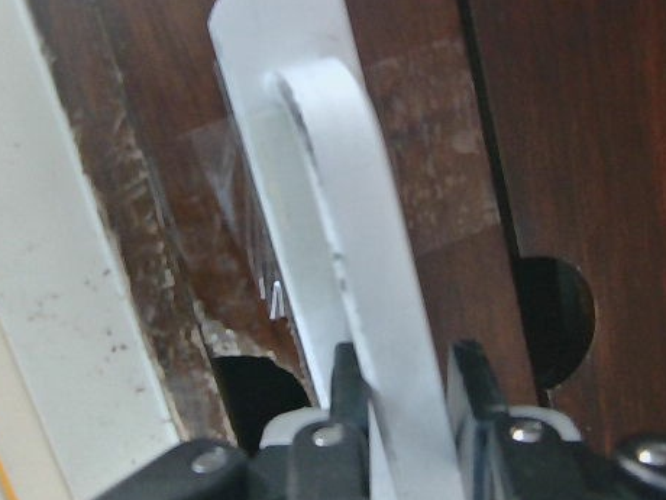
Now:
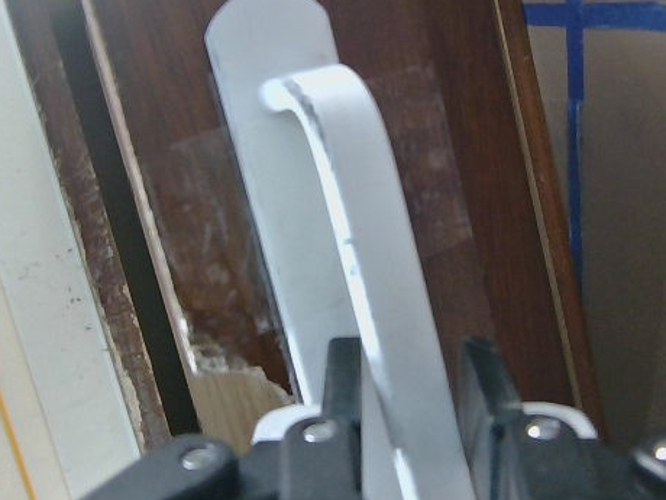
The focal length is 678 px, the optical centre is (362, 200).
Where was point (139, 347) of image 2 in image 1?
[219, 421]
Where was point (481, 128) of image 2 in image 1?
out of view
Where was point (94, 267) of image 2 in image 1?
[145, 303]
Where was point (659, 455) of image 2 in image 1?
on the gripper
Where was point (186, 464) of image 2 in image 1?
on the gripper
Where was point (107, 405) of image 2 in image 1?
hidden
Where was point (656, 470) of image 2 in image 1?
on the gripper
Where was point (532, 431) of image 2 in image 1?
on the gripper
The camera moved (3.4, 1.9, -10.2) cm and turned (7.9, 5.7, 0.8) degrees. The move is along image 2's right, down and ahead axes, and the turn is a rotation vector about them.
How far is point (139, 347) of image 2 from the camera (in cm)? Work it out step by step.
In image 1: (219, 421)
Lens distortion: small
With the camera's turn undone = (219, 421) rotated by (-7.9, -5.7, -0.8) degrees = (140, 541)
Disparity in y = 541 − 347 = 194 px
Pixels from centre = 541 − 200 = 341 px
Depth = (focal length × move down − pixels from centre × move ahead) ÷ disparity = (678 × 1.9 − 341 × (-10.2)) ÷ 194 = (1288.2 − (-3478.2)) ÷ 194 = 4766.4 ÷ 194 = 24.6 cm
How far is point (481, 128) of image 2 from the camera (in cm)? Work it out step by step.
In image 1: out of view, so can't triangulate
Estimated depth ≈ 29.6 cm
